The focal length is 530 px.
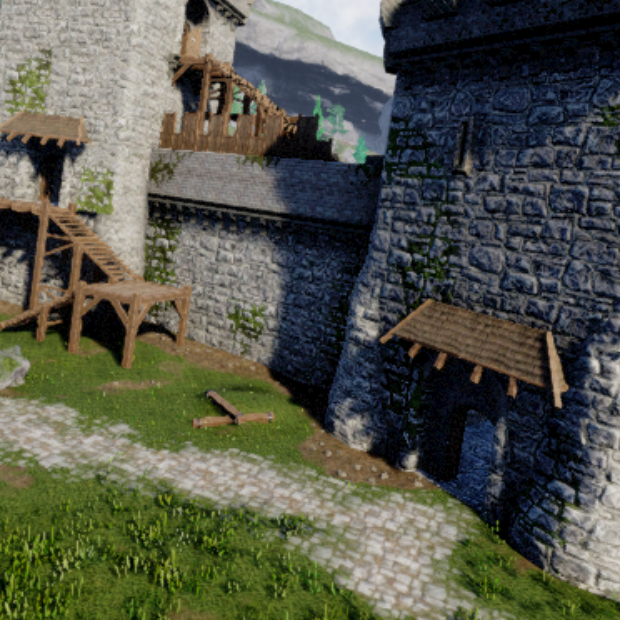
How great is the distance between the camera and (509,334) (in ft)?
50.6

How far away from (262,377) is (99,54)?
19187 mm

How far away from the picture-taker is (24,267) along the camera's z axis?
31031mm

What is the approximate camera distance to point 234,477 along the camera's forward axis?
55.6 ft

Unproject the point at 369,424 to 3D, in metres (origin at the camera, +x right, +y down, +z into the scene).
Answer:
(2.18, 3.95, 19.81)

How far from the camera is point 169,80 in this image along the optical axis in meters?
29.8

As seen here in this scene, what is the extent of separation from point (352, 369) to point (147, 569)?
985 cm

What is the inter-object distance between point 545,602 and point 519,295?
7.50 metres

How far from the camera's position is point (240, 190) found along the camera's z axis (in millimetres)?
26115

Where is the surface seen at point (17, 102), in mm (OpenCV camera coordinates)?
(-16589, -11908, 29874)

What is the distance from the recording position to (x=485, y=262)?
53.2ft

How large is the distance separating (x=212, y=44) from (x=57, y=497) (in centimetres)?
2786

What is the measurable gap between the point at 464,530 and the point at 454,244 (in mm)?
8357

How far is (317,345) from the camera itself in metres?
24.7

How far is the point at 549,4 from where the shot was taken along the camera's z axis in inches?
540

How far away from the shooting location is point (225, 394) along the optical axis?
22.6m

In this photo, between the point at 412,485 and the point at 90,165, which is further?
the point at 90,165

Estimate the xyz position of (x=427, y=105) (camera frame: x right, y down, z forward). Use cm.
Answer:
(414, -720, 1773)

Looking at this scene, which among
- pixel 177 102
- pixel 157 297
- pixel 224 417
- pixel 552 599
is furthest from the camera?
pixel 177 102

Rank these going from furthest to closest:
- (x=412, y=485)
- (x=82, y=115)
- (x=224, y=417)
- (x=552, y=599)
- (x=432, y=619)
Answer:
(x=82, y=115)
(x=224, y=417)
(x=412, y=485)
(x=552, y=599)
(x=432, y=619)

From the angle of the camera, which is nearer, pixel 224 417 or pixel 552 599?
pixel 552 599

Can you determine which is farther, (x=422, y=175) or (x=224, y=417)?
(x=224, y=417)

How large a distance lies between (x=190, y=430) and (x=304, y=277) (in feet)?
28.2
